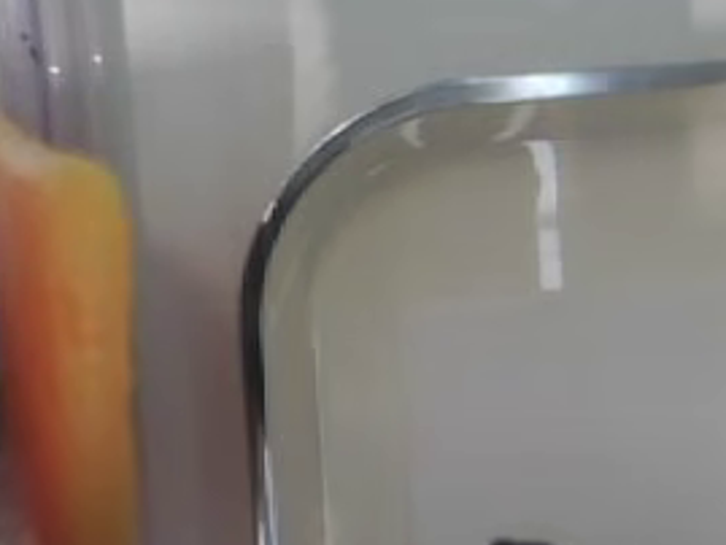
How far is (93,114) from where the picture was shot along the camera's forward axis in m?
0.183

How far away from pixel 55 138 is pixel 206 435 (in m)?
0.050

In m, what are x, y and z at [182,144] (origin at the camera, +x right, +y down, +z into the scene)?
(-0.026, -0.018, 0.186)

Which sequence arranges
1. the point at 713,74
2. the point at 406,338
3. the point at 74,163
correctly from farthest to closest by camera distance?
the point at 406,338, the point at 713,74, the point at 74,163

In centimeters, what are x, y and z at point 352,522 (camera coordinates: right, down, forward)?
(-0.2, 3.8, 20.2)

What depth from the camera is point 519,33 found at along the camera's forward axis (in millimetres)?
187

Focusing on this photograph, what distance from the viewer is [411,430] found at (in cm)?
20.1

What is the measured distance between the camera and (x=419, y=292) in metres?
0.197

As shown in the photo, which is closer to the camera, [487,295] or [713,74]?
[713,74]

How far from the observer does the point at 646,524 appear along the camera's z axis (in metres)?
0.207

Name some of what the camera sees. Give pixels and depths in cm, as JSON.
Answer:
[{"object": "inner slice", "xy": [76, 513], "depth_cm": 10.2}]

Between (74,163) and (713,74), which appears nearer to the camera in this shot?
(74,163)

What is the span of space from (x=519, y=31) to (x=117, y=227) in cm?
10.3

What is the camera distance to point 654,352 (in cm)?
20.2

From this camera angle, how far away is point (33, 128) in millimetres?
181

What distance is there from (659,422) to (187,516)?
0.071 m

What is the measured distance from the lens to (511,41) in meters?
0.187

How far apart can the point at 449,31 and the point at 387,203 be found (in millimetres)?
26
